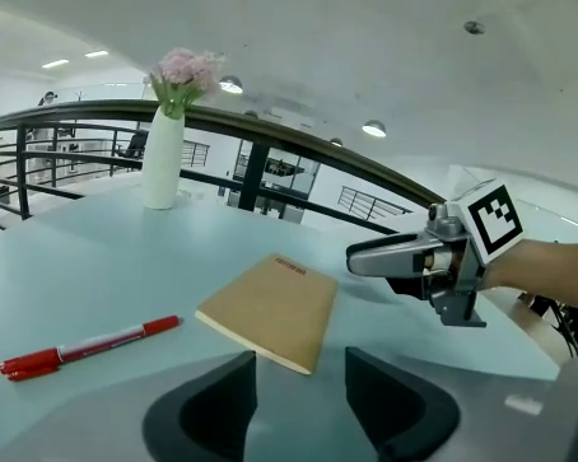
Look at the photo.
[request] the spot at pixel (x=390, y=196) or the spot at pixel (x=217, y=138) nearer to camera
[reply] The spot at pixel (x=390, y=196), by the look of it.
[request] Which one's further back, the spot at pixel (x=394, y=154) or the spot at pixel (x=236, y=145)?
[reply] Looks like the spot at pixel (x=236, y=145).
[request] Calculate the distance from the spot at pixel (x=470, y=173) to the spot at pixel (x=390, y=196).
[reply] About 6.9 feet apart.
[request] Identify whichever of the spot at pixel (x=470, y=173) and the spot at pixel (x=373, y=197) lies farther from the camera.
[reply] The spot at pixel (x=373, y=197) is more distant.
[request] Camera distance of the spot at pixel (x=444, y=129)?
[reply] Maybe 10.2 feet.
